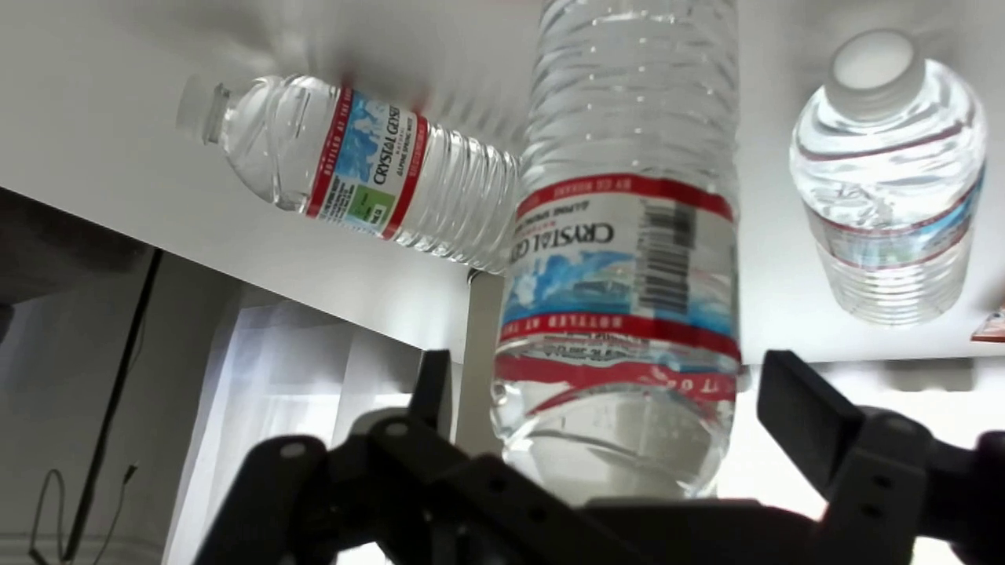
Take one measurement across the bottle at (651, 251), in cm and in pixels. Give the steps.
Physical span ~ 5.8 cm
Edge pixels: (510, 251), (736, 251)
Apparent span = 736 - 510 = 226 px
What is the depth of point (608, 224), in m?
0.138
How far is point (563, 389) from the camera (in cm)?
12.7
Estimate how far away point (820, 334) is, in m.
0.589
